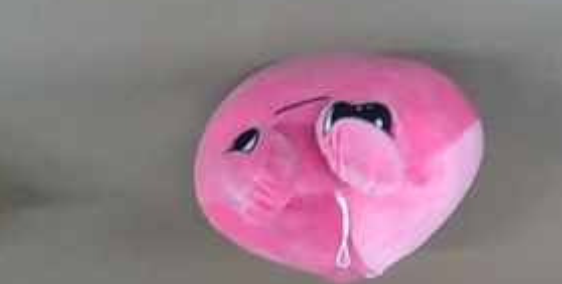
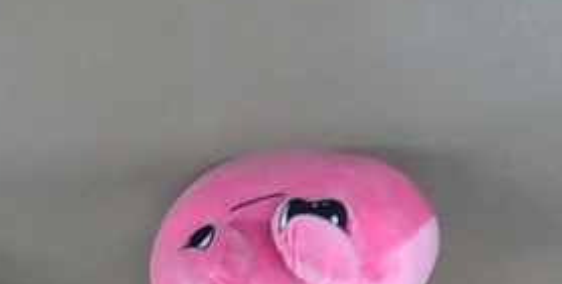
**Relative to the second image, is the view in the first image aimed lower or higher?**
lower

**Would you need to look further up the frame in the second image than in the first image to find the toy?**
no

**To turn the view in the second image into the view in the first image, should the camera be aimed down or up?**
down

